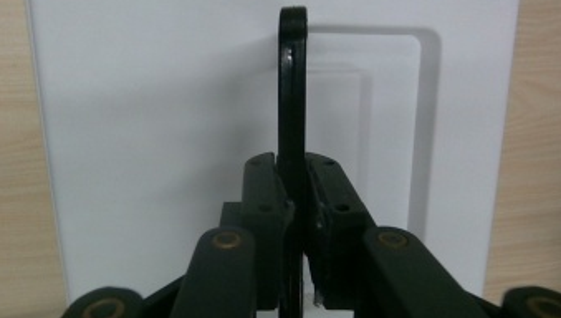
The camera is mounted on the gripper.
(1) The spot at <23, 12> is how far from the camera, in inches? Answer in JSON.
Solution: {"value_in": 8.7}
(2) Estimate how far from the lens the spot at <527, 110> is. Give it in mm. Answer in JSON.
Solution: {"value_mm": 331}
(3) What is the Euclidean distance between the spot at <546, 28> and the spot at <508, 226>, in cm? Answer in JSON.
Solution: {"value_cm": 17.7}
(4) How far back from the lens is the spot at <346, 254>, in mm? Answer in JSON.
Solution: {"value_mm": 81}
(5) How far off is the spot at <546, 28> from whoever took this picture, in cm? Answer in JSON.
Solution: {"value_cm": 31.9}
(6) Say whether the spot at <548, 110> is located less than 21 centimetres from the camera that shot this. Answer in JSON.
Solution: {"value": false}
